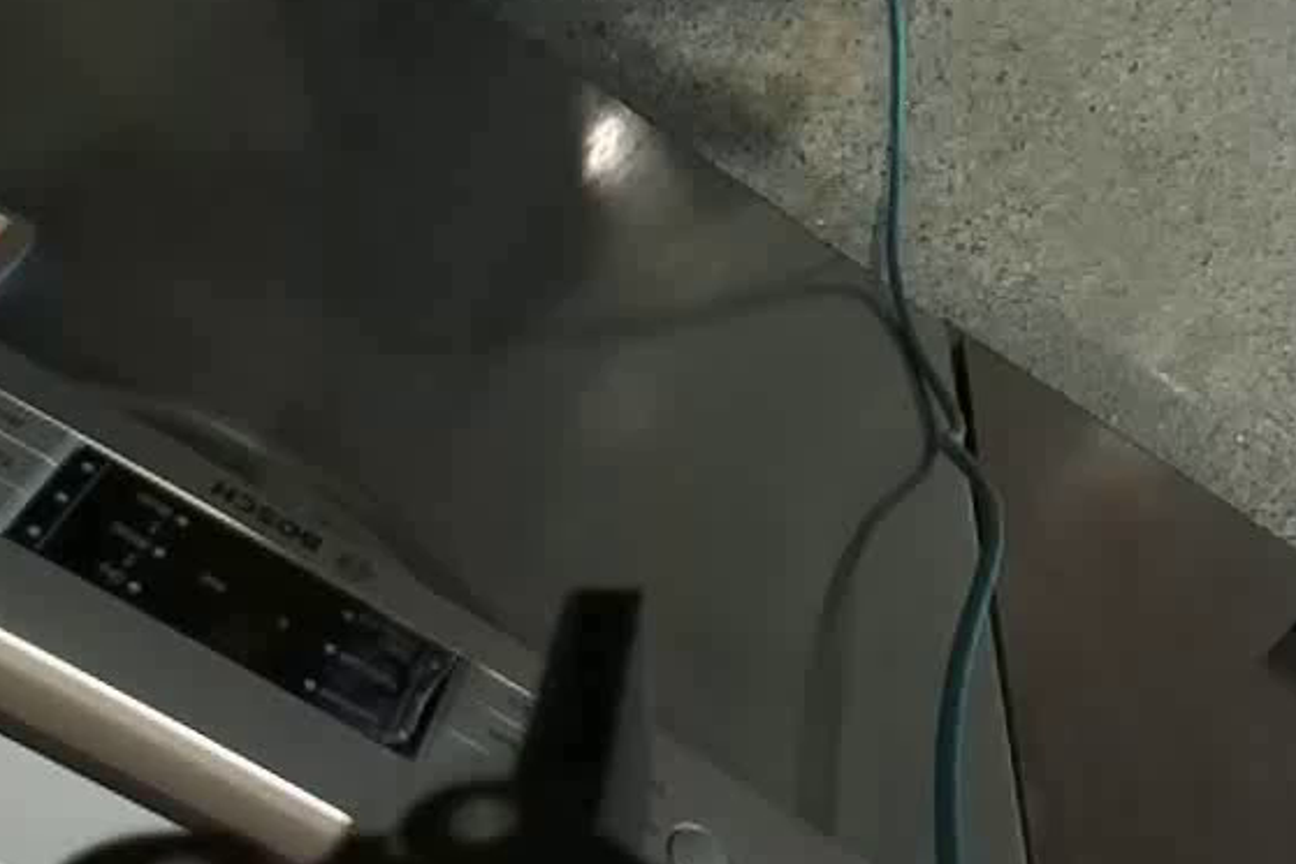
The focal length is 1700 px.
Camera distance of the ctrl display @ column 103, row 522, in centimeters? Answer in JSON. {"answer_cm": 45.6}
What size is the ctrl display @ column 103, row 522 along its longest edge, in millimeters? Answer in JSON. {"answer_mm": 118}
